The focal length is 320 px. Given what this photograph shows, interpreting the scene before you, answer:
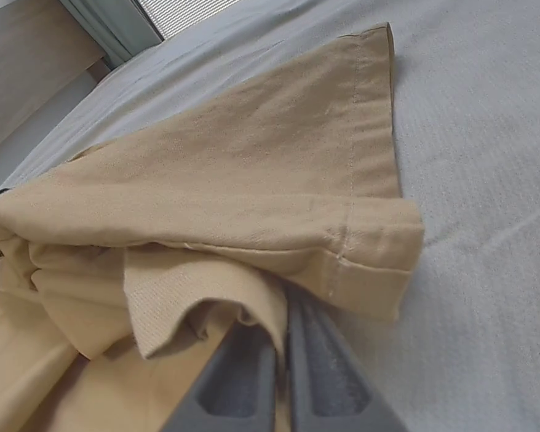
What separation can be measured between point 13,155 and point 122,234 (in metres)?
1.08

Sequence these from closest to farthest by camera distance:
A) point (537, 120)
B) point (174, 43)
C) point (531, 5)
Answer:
point (537, 120) → point (531, 5) → point (174, 43)

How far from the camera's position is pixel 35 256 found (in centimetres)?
17.3

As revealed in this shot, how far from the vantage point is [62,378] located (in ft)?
0.53

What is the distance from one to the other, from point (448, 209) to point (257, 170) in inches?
3.69

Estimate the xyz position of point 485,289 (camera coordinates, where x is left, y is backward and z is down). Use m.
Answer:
(-0.067, -0.091, 0.027)

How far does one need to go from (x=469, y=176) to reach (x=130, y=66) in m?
1.13

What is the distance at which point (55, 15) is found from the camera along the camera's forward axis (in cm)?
95.8

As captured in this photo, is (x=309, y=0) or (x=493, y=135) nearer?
(x=493, y=135)

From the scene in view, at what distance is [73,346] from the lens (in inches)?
6.35

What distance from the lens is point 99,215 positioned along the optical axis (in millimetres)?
128

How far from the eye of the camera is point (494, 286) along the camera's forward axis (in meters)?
0.09

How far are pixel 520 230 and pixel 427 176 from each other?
4.5 cm

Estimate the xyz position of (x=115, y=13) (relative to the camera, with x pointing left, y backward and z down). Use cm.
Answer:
(61.4, -98.6, -74.1)

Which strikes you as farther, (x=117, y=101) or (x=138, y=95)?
(x=117, y=101)

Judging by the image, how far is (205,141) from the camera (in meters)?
0.18

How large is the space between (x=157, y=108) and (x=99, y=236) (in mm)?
326

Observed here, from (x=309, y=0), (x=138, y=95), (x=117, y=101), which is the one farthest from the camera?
(x=117, y=101)

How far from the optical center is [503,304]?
0.09m

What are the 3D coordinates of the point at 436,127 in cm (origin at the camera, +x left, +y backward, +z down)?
(-8.2, -13.9, -3.9)

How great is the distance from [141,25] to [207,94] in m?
1.01

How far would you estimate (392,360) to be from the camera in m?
0.10

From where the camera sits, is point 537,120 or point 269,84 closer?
point 537,120
